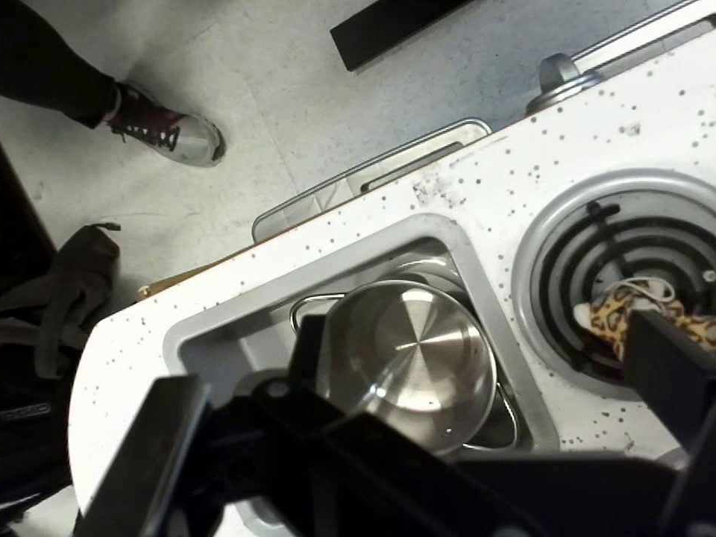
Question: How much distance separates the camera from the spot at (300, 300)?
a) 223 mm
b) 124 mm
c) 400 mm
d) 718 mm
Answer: c

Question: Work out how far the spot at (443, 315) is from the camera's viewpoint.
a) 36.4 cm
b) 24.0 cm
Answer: a

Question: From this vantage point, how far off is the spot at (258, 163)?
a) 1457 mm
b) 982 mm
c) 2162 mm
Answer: b

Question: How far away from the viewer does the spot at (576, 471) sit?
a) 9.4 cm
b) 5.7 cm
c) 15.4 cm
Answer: a

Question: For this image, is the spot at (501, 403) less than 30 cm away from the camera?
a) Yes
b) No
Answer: b

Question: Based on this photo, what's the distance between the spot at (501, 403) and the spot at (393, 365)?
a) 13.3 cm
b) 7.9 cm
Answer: b

